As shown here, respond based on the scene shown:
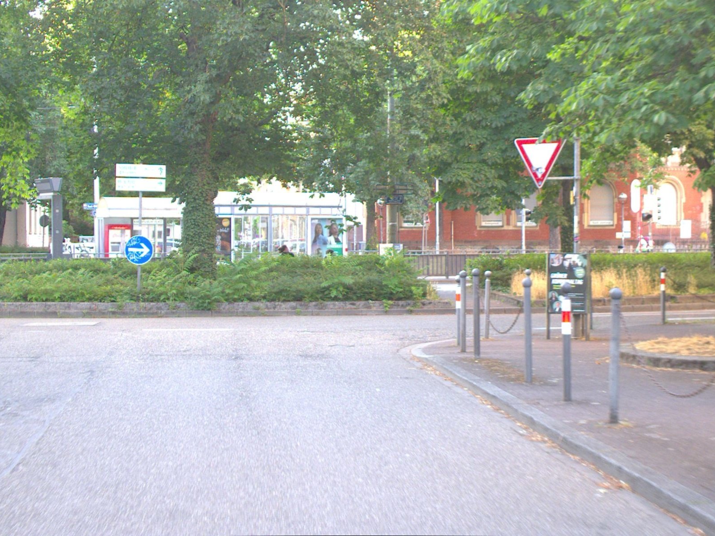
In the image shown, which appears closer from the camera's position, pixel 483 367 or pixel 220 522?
pixel 220 522

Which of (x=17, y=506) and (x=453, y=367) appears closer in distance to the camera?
(x=17, y=506)

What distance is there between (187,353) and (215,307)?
38.6 ft

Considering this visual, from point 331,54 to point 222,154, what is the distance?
13.6ft

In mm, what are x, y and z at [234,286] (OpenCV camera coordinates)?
(-2518, 390, 31317)

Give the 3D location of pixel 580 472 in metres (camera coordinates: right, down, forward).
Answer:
(1.47, 1.34, 10.13)

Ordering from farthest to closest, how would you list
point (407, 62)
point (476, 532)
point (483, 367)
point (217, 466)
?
point (407, 62), point (483, 367), point (217, 466), point (476, 532)

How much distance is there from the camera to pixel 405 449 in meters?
11.0

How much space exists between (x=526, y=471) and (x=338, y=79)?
25.2 metres

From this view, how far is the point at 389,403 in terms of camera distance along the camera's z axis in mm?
13884

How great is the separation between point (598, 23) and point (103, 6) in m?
22.8

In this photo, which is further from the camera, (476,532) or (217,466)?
(217,466)

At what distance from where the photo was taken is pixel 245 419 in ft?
41.1

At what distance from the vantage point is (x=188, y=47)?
107ft

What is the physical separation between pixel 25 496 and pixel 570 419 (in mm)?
4953

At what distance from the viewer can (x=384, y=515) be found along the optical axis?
840cm

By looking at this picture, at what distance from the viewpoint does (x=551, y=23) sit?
1873 cm

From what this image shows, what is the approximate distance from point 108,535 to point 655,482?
3420mm

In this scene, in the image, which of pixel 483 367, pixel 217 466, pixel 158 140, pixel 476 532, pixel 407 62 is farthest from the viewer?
pixel 407 62

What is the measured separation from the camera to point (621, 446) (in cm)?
1062

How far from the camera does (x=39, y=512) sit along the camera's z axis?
8.30 meters

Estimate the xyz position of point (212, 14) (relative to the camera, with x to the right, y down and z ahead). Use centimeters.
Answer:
(-290, -504, 3063)

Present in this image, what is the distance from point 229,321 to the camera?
2640cm
